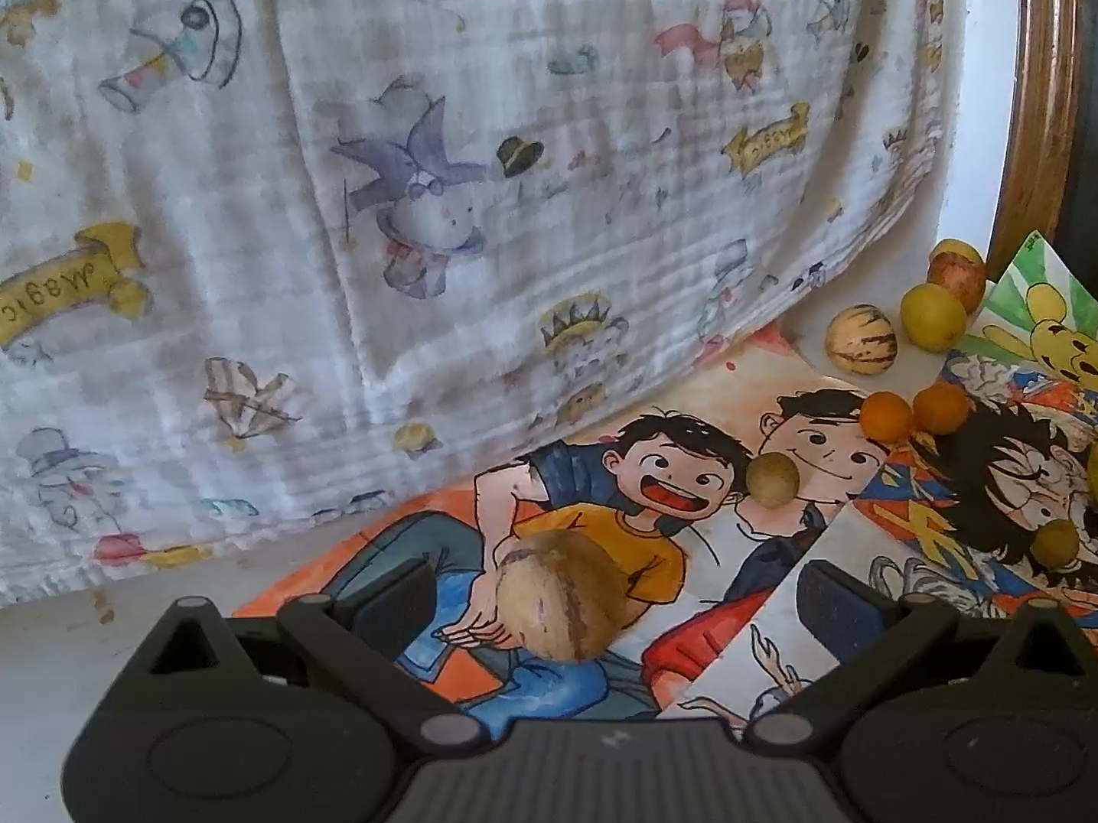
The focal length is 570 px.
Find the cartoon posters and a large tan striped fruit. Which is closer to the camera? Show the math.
Cartoon posters: at (689, 631), depth ~ 21.8 cm
Large tan striped fruit: at (555, 596), depth ~ 18.9 cm
Compare the depths: 18.9 < 21.8
Answer: large tan striped fruit
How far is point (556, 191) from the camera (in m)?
0.198
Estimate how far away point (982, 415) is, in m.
0.350
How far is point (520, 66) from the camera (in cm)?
16.3
